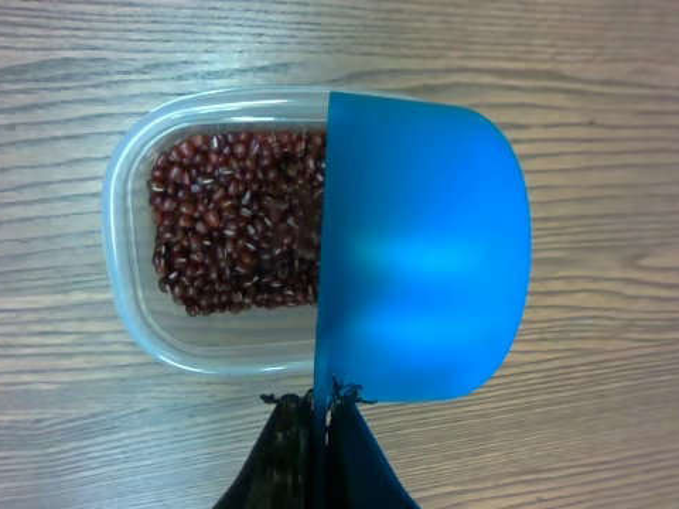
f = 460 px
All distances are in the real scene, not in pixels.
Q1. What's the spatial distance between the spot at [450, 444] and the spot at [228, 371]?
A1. about 19.8 cm

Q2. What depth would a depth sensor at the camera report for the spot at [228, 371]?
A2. about 19.6 cm

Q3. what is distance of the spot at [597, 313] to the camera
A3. about 33.0 cm

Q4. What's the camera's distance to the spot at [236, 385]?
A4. about 27.7 cm

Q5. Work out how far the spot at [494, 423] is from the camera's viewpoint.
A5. about 32.9 cm

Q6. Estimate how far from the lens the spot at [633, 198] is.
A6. about 31.5 cm

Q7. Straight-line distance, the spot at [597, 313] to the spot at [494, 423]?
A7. about 10.8 cm

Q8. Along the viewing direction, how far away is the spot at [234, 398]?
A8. about 27.8 cm

